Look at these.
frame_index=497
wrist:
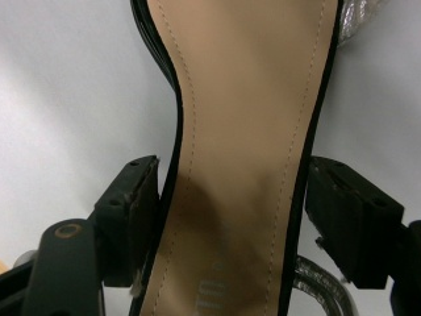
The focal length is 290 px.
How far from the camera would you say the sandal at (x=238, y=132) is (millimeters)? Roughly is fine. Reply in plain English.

85 millimetres, roughly.

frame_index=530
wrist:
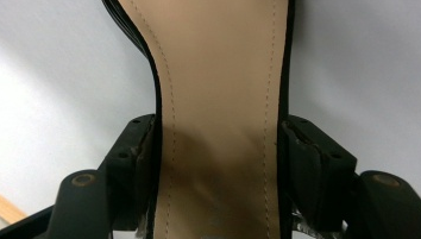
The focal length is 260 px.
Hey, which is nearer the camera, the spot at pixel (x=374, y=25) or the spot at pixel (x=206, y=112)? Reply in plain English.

The spot at pixel (x=206, y=112) is the nearer one.

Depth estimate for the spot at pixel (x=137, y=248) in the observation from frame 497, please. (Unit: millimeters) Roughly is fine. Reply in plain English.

That's 74 millimetres.

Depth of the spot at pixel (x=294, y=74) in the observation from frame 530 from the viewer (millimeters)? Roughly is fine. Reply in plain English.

129 millimetres, roughly.

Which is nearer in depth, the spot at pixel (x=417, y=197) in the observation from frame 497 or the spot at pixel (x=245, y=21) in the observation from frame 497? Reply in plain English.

The spot at pixel (x=245, y=21) in the observation from frame 497, by the look of it.

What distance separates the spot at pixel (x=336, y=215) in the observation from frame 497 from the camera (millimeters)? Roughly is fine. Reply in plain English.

Depth: 78 millimetres.

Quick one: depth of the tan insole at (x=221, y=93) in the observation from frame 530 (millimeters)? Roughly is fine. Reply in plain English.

About 86 millimetres from the camera.

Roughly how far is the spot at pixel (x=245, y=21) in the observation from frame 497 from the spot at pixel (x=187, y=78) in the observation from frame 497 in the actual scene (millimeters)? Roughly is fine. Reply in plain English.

About 26 millimetres, straight-line.

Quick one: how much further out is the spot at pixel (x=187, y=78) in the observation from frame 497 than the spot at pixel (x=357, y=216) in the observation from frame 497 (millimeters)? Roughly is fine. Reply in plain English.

Roughly 28 millimetres.

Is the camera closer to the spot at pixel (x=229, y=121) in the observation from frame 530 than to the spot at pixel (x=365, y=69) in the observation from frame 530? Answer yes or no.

Yes

